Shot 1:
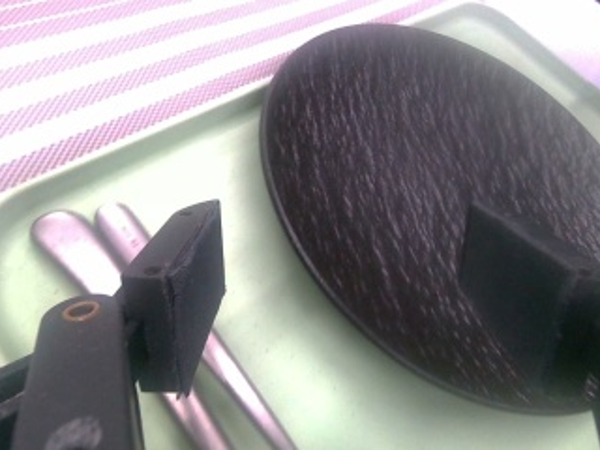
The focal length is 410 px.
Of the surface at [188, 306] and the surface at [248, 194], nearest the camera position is the surface at [188, 306].
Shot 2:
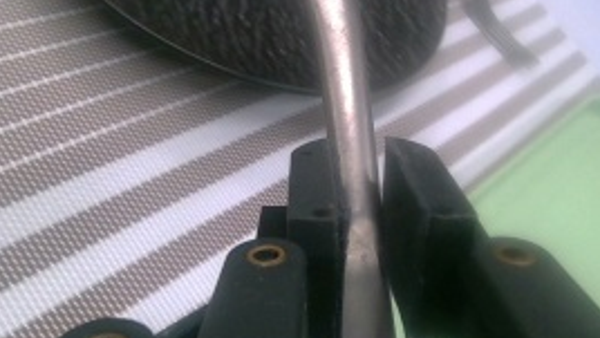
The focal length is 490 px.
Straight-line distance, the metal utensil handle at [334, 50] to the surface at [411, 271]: 5.0 cm.
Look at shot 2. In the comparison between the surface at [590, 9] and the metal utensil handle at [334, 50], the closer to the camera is the metal utensil handle at [334, 50].
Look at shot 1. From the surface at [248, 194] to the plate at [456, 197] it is 10.2 cm.
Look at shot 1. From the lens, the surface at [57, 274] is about 13.7 cm away.
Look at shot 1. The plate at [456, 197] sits 19.9 cm from the camera.
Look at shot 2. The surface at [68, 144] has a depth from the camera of 16.2 cm.
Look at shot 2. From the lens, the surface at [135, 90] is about 18.1 cm away.
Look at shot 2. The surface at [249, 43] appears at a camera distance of 19.5 cm.
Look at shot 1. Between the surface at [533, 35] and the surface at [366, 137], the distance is 24.6 cm.
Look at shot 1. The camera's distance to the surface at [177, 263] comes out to 7.5 cm.
